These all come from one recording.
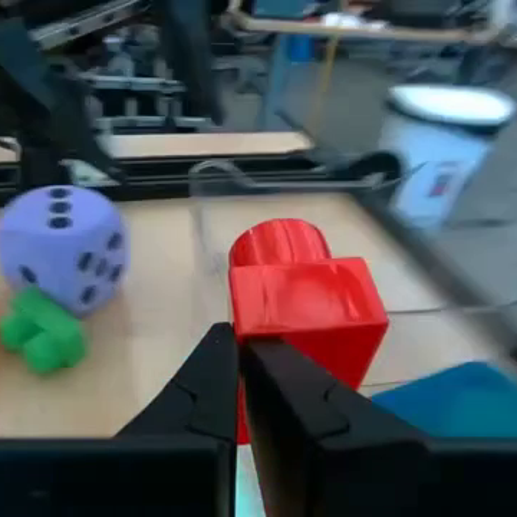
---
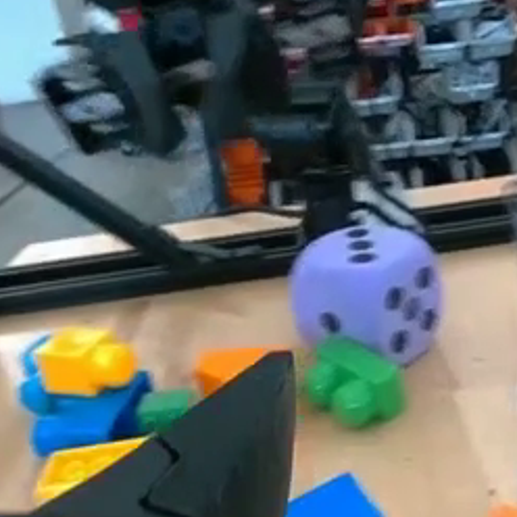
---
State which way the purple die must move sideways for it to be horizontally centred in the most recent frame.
Left.
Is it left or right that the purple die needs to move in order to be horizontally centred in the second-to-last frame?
Right.
